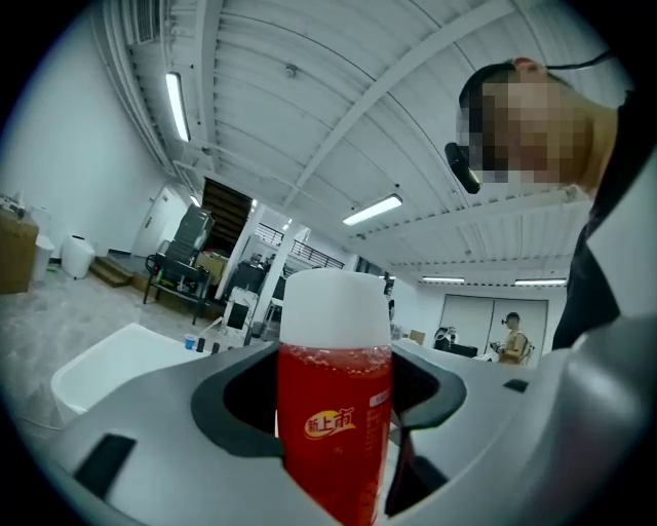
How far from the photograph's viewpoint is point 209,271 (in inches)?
96.14

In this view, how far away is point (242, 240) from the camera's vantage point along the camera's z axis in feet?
10.65

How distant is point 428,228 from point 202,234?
14.304ft

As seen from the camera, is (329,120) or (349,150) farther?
(349,150)

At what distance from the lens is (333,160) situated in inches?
76.06

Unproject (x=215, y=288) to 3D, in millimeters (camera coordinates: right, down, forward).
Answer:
(-2494, 505, 2839)

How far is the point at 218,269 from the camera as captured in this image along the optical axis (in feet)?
8.35

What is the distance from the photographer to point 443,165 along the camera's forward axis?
137.1 cm

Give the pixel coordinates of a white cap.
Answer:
(336,307)

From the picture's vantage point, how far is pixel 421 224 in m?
2.41

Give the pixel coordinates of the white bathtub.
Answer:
[108,369]

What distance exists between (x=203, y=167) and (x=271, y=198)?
5.518 ft

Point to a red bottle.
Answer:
(334,447)

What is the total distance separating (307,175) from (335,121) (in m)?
0.89

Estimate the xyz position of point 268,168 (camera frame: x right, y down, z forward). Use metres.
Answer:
(-1.152, -1.746, 2.445)

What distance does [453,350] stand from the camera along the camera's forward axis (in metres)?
1.86

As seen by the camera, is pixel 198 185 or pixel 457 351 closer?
pixel 457 351

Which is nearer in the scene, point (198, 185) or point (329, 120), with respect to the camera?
point (329, 120)

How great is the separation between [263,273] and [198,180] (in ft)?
9.80

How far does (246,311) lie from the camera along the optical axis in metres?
2.40
